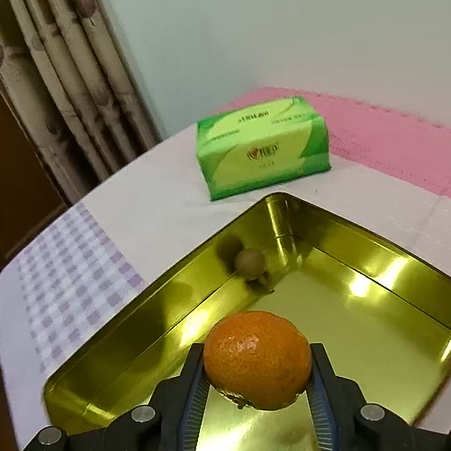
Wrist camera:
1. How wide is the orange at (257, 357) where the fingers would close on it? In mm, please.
My estimate is 36 mm.
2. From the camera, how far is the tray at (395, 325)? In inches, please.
7.7 in from the camera.
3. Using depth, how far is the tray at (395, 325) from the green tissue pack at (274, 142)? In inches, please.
Straight line: 7.8 in.
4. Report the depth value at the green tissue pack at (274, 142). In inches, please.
I'd say 11.3 in.
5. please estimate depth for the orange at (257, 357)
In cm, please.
The orange at (257, 357) sits about 9.3 cm away.
